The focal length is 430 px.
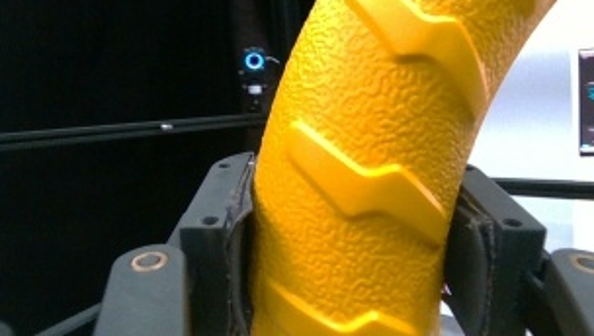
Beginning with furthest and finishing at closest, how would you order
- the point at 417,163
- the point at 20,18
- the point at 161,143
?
1. the point at 161,143
2. the point at 20,18
3. the point at 417,163

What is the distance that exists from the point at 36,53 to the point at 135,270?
1.22 m

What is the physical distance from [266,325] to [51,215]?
4.031ft

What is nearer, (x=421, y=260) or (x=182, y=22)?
(x=421, y=260)

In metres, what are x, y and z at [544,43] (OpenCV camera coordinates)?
(0.871, -0.437, 1.464)

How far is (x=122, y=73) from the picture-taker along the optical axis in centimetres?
122.6

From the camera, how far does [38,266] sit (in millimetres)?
1118

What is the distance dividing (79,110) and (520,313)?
4.098 feet

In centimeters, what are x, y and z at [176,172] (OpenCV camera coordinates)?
(-38.1, 1.5, 136.0)

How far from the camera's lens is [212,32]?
4.696 feet

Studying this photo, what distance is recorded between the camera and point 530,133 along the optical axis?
5.028 ft

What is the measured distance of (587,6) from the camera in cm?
137.2

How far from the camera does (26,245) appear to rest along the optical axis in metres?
1.10

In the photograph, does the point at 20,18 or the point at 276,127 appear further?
the point at 20,18

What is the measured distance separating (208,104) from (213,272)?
1.40 meters

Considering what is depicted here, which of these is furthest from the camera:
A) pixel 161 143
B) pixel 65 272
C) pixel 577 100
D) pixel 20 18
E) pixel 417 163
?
pixel 577 100

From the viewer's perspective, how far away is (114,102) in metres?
1.21

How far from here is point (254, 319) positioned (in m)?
0.09

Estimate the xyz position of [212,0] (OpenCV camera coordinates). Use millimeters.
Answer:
(-285, -562, 1424)

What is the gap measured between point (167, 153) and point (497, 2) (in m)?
1.33

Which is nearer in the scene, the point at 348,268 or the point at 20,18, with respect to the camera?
the point at 348,268

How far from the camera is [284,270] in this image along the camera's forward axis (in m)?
0.08
